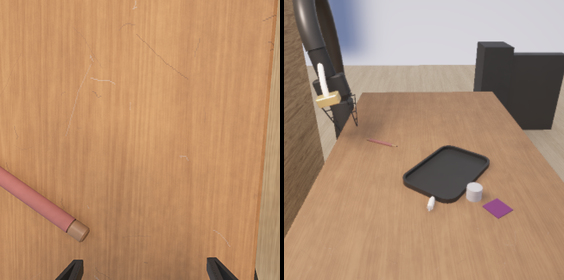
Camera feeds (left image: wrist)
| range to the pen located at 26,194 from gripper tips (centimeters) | 9.4 |
